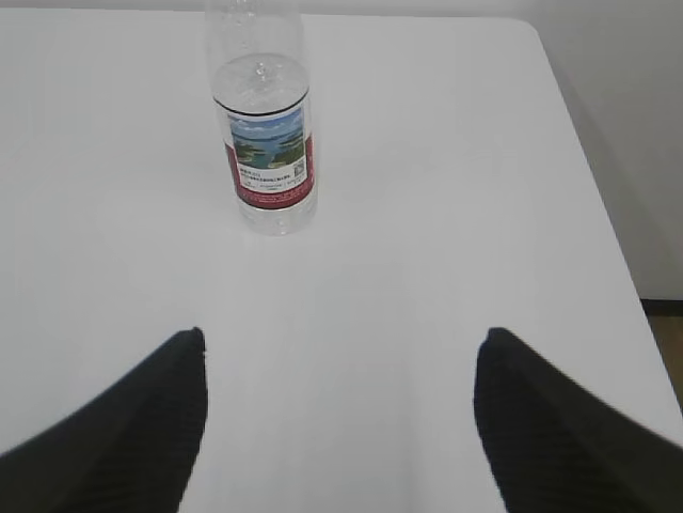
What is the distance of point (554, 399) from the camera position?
0.279ft

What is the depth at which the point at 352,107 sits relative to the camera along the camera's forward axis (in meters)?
0.510

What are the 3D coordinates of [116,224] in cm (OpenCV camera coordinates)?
(-17.9, -1.0, 41.5)

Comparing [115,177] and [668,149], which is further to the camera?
[668,149]

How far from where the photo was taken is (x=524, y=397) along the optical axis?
9.2 cm

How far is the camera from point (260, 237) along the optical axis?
0.412 metres

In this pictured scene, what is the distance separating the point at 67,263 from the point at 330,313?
0.654ft

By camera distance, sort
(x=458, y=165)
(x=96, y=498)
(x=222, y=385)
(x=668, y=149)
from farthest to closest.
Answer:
(x=668, y=149), (x=458, y=165), (x=222, y=385), (x=96, y=498)

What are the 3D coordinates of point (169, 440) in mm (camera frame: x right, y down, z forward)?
(-31, 36, 93)

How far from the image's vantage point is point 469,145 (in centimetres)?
47.8

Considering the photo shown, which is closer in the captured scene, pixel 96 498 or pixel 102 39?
pixel 96 498

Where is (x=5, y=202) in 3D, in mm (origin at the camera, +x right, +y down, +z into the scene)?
(-273, -28, 426)

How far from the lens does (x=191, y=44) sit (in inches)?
22.03

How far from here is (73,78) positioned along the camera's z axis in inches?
20.59

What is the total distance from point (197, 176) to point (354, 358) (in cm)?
21.3

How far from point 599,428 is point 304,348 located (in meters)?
0.286

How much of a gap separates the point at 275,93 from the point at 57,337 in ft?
0.718

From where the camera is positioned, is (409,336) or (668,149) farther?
(668,149)

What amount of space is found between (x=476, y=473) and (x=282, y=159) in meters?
0.231

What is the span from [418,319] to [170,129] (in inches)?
11.30

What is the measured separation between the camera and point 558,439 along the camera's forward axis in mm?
81

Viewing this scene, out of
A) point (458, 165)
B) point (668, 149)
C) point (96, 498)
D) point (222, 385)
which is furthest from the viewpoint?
point (668, 149)

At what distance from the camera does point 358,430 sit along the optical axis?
1.051 ft
